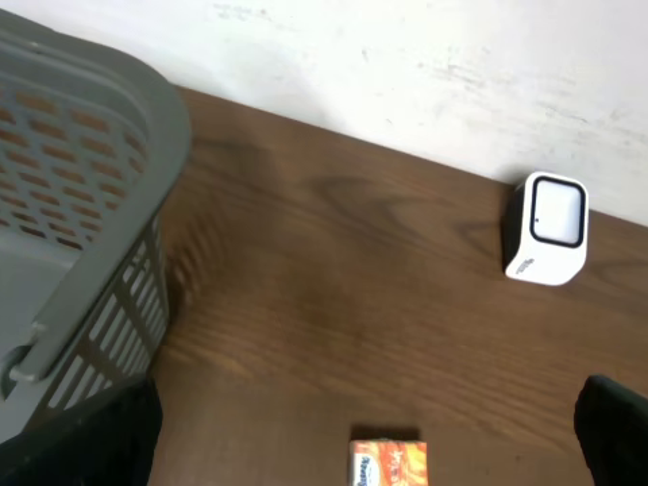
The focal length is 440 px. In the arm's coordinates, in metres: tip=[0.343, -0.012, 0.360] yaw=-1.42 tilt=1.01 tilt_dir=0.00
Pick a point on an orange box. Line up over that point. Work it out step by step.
Orange box: pixel (390, 461)
Where the gripper would land: (269, 477)
Error right in the image ≈ 0.108 m
Error up in the image ≈ 0.015 m
Image right, in the arm's axes = (cos(yaw), sin(yaw)) = (cos(-1.42), sin(-1.42)) = (0.150, -0.989)
Image up, in the arm's axes = (-sin(yaw), cos(yaw)) = (0.989, 0.150)
Move = error right · image right + error up · image up = 0.108 · (0.150, -0.989) + 0.015 · (0.989, 0.150) = (0.031, -0.105) m
Target = tip + move = (0.343, -0.012) + (0.031, -0.105) = (0.374, -0.117) m
Length of the move = √(0.031² + (-0.105)²) = 0.109 m
Already lined up (within 0.02 m)? 0.109 ≥ 0.02, so no
